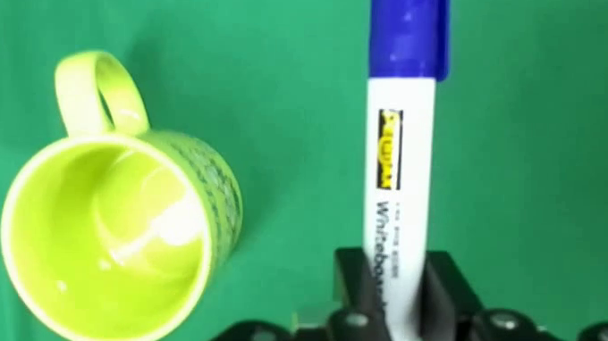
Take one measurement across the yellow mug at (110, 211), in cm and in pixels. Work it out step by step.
Actual size ≈ 8.5 cm
Endpoints: (30, 159), (210, 277)
Size in pixels = √((210 − 30)² + (277 − 159)²) = 215 px
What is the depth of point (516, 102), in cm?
32.4
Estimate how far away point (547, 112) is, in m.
0.324
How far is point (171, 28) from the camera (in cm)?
33.4
